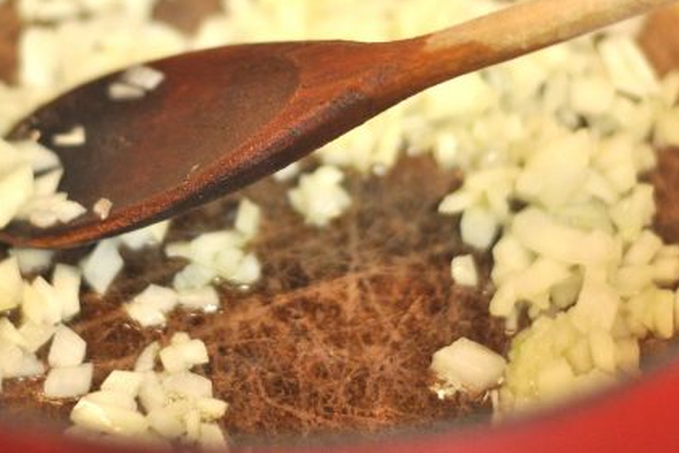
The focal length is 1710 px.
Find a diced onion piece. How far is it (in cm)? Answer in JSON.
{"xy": [109, 416], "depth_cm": 26.9}
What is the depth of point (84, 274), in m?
0.291
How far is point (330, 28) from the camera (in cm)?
33.2
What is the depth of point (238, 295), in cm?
29.0
